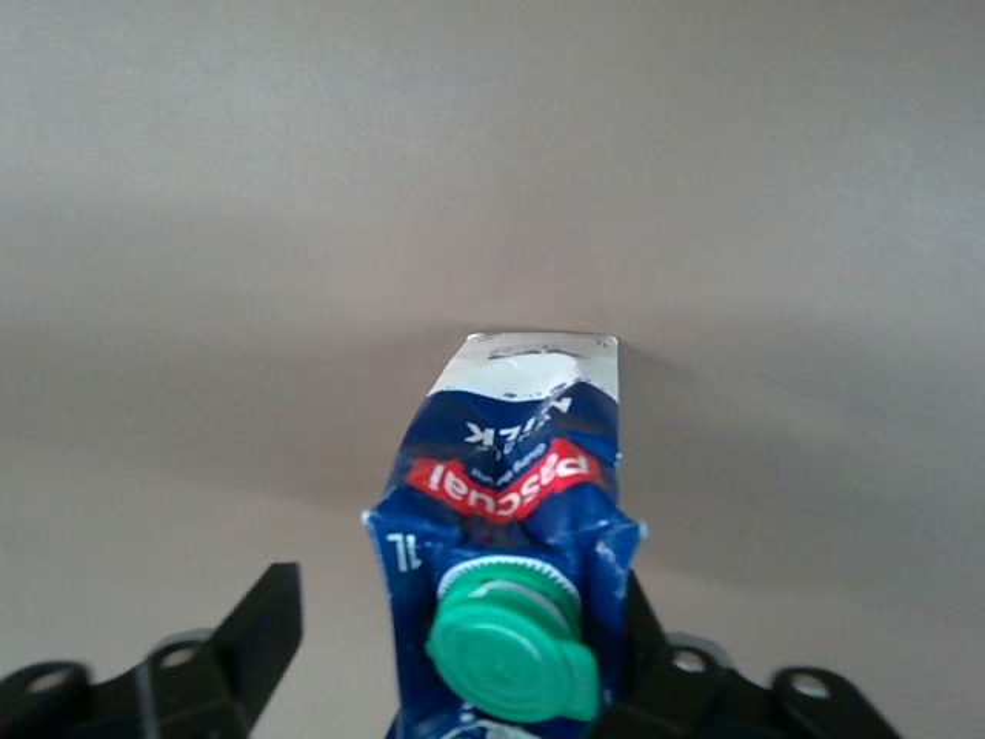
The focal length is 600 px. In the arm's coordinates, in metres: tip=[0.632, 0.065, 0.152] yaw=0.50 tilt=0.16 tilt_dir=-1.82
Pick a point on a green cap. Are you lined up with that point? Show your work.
Green cap: at (504, 647)
Going straight down, the gripper lands at: (457, 588)
Gap right in the picture ≈ 0.017 m
Gap up in the picture ≈ 0.017 m, after correcting for the viewing angle (in raw pixels, the point is below the landing spot)
Picture right, in the arm's axes = (cos(yaw), sin(yaw)) = (cos(0.50), sin(0.50)) = (0.878, 0.479)
Picture up, in the arm's axes = (-sin(yaw), cos(yaw)) = (-0.479, 0.878)
Move = gap right · picture right + gap up · picture up = 0.017 · (0.878, 0.479) + 0.017 · (-0.479, 0.878) = (0.007, 0.023) m
Target = tip + move = (0.632, 0.065) + (0.007, 0.023) = (0.639, 0.088) m
Distance to move = √(0.007² + 0.023²) = 0.024 m
Lined up (within 0.02 m)? 0.024 ≥ 0.02, so no
